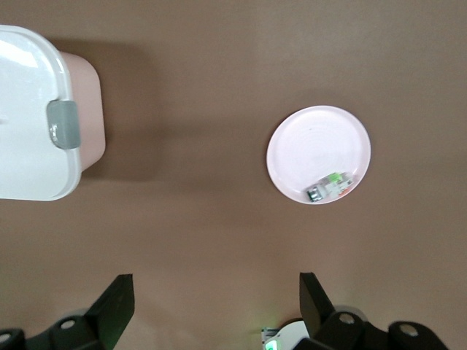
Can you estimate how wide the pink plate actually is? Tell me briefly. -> 188 mm or so.
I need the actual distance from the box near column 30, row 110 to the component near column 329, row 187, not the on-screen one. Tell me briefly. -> 480 mm
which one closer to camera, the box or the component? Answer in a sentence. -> Pretty sure it's the box.
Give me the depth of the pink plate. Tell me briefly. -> 515 mm, roughly.
